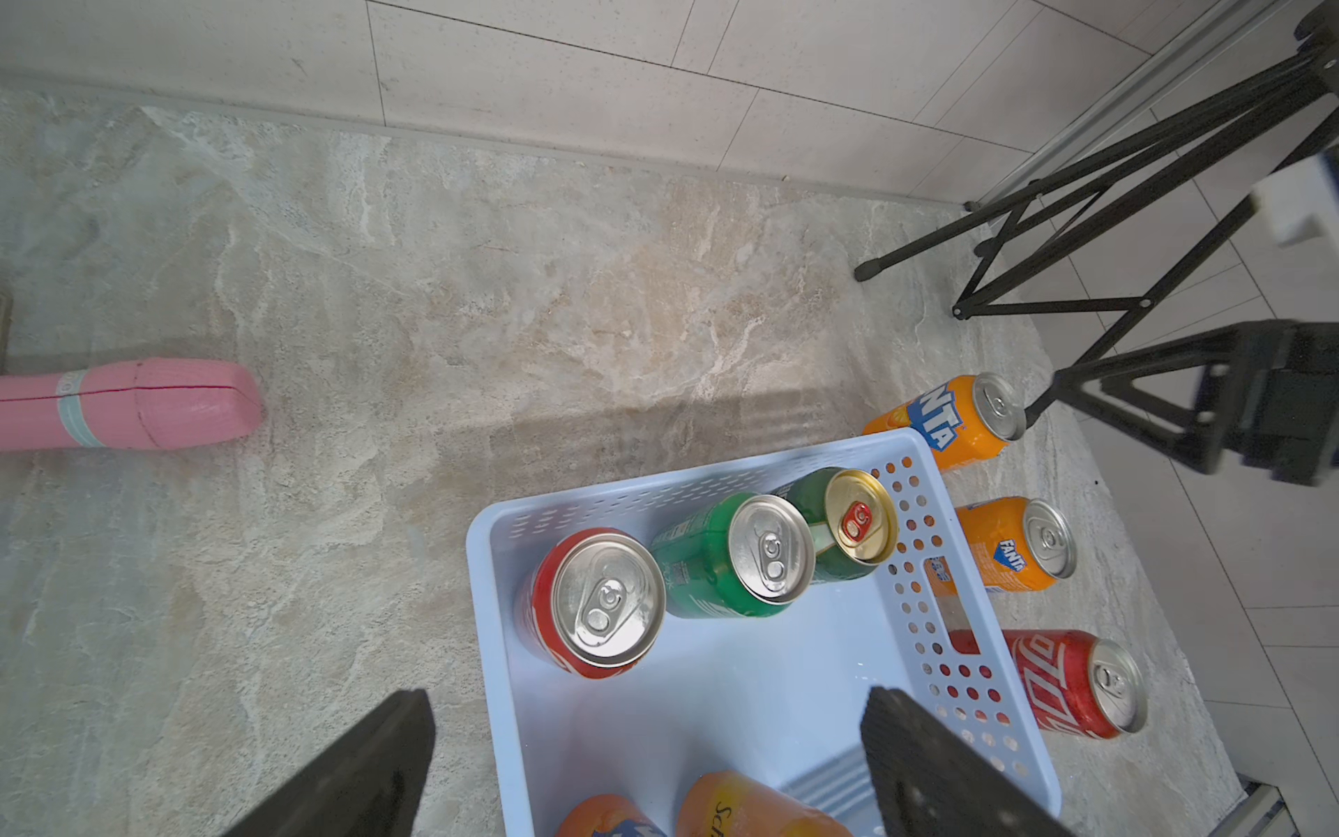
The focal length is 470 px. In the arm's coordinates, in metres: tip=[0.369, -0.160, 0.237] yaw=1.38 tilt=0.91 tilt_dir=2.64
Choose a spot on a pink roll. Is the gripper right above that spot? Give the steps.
Pink roll: at (141, 405)
Going straight down, the gripper lands at: (520, 664)
Offset right in the image: about -0.194 m
Offset up in the image: about 0.113 m
Image right, in the arm's axes = (cos(yaw), sin(yaw)) = (cos(1.38), sin(1.38)) = (0.190, 0.982)
Image up, in the arm's axes = (-sin(yaw), cos(yaw)) = (-0.982, 0.190)
Move = offset right * image right + offset up * image up = -0.194 * (0.190, 0.982) + 0.113 * (-0.982, 0.190) = (-0.148, -0.169) m
New position = tip + move = (0.369, -0.160) + (-0.148, -0.169) = (0.221, -0.329) m
Length of the move = sqrt((-0.148)^2 + (-0.169)^2) = 0.225 m
Lined up (within 0.02 m)? 0.225 >= 0.02, so no
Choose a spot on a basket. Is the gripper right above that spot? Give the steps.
Basket: at (741, 695)
Going straight down, the gripper lands at: (520, 664)
Offset right in the image: about 0.152 m
Offset up in the image: about -0.022 m
Image right, in the arm's axes = (cos(yaw), sin(yaw)) = (cos(1.38), sin(1.38)) = (0.190, 0.982)
Image up, in the arm's axes = (-sin(yaw), cos(yaw)) = (-0.982, 0.190)
Move = offset right * image right + offset up * image up = 0.152 * (0.190, 0.982) + (-0.022) * (-0.982, 0.190) = (0.050, 0.145) m
New position = tip + move = (0.369, -0.160) + (0.050, 0.145) = (0.419, -0.015) m
Length of the move = sqrt(0.050^2 + 0.145^2) = 0.153 m
Lined up (within 0.02 m)? 0.153 >= 0.02, so no
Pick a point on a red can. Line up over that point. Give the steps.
Red can: at (593, 594)
Going straight down, the gripper lands at: (520, 664)
Offset right in the image: about 0.015 m
Offset up in the image: about 0.029 m
Image right, in the arm's axes = (cos(yaw), sin(yaw)) = (cos(1.38), sin(1.38)) = (0.190, 0.982)
Image up, in the arm's axes = (-sin(yaw), cos(yaw)) = (-0.982, 0.190)
Move = offset right * image right + offset up * image up = 0.015 * (0.190, 0.982) + 0.029 * (-0.982, 0.190) = (-0.026, 0.020) m
New position = tip + move = (0.369, -0.160) + (-0.026, 0.020) = (0.343, -0.140) m
Length of the move = sqrt((-0.026)^2 + 0.020^2) = 0.033 m
Lined up before the move (within 0.02 m)? 0.033 >= 0.02, so no
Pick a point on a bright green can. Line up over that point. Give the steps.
Bright green can: at (736, 556)
Going straight down, the gripper lands at: (520, 664)
Offset right in the image: about 0.087 m
Offset up in the image: about 0.048 m
Image right, in the arm's axes = (cos(yaw), sin(yaw)) = (cos(1.38), sin(1.38)) = (0.190, 0.982)
Image up, in the arm's axes = (-sin(yaw), cos(yaw)) = (-0.982, 0.190)
Move = offset right * image right + offset up * image up = 0.087 * (0.190, 0.982) + 0.048 * (-0.982, 0.190) = (-0.031, 0.095) m
New position = tip + move = (0.369, -0.160) + (-0.031, 0.095) = (0.338, -0.065) m
Length of the move = sqrt((-0.031)^2 + 0.095^2) = 0.100 m
Lined up before the move (within 0.02 m)? 0.100 >= 0.02, so no
